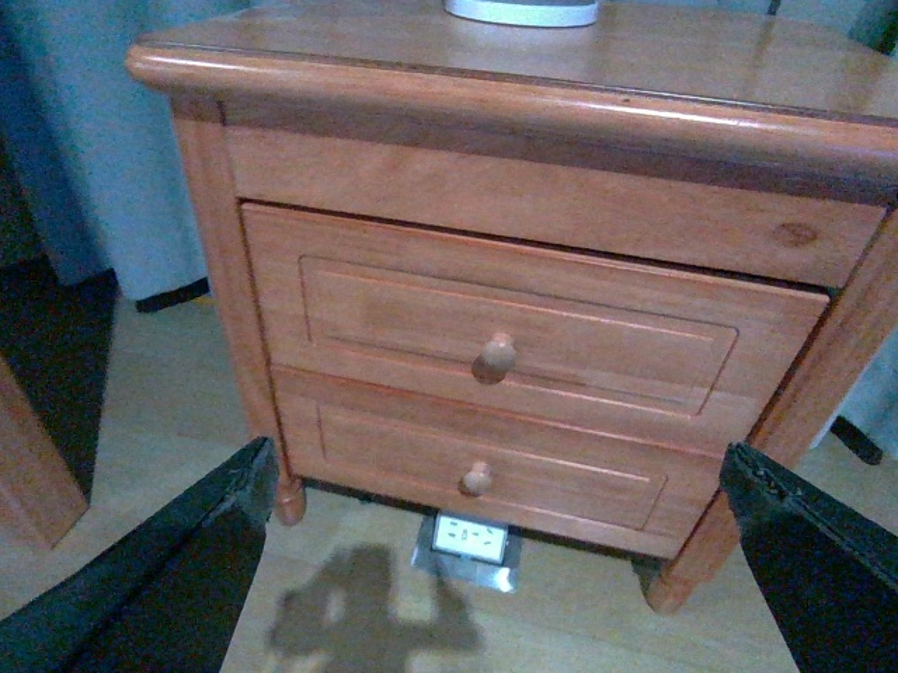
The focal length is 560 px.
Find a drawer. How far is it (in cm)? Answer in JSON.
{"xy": [662, 356], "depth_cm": 36.7}
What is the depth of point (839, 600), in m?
0.08
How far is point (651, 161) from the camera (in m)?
0.29
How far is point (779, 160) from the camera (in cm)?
26.8
